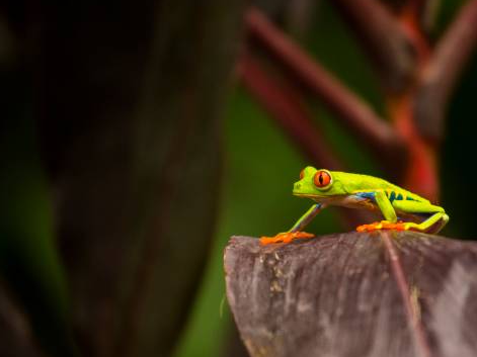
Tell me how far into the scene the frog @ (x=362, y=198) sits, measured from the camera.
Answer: ~14.7 inches.
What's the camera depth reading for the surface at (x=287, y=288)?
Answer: ~11.8 inches.
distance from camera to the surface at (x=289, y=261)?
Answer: ~12.2 inches.
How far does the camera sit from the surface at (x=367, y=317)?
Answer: ~11.3 inches.
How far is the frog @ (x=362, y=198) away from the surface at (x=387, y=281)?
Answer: ~3.2 inches.
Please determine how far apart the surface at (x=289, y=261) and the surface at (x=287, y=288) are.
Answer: ~0.5 inches.
